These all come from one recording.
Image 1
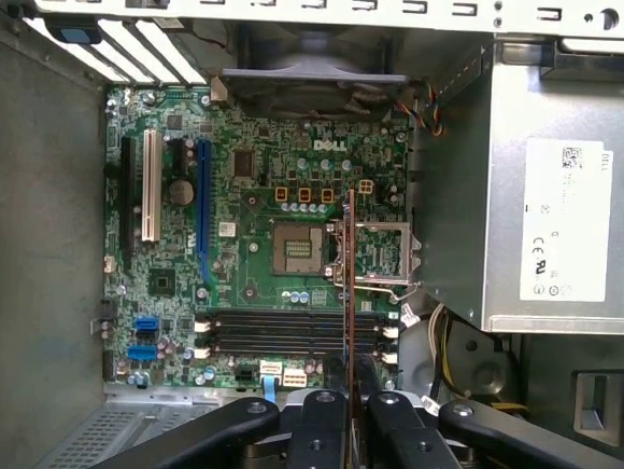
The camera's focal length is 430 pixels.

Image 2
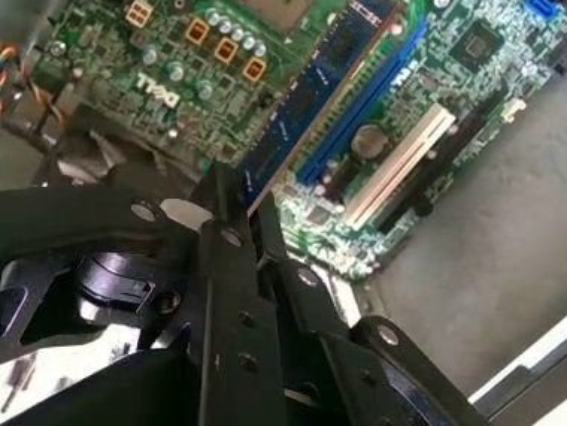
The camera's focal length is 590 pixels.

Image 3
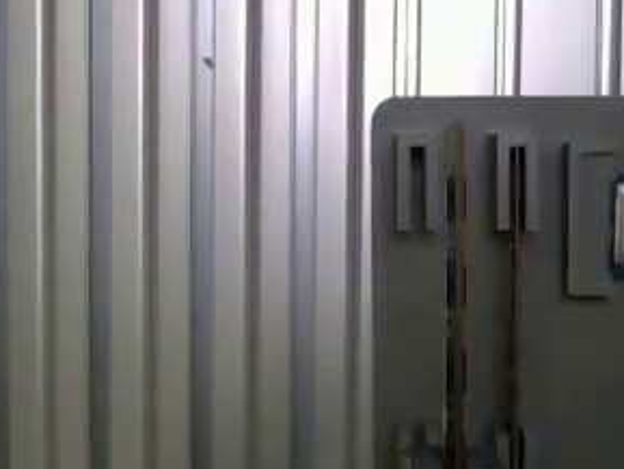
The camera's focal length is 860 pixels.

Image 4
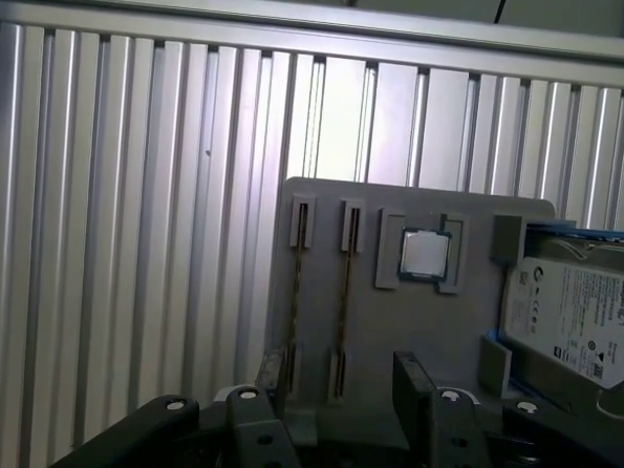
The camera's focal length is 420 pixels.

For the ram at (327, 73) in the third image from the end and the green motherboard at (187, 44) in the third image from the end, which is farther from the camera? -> green motherboard
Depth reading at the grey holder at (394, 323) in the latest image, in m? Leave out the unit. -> 0.312
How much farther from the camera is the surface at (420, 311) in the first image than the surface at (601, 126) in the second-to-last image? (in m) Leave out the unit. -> 0.048
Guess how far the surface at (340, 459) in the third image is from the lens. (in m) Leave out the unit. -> 0.339
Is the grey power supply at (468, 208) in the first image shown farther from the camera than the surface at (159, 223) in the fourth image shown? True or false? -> False
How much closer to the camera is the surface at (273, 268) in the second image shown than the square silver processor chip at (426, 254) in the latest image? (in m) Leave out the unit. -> 0.171
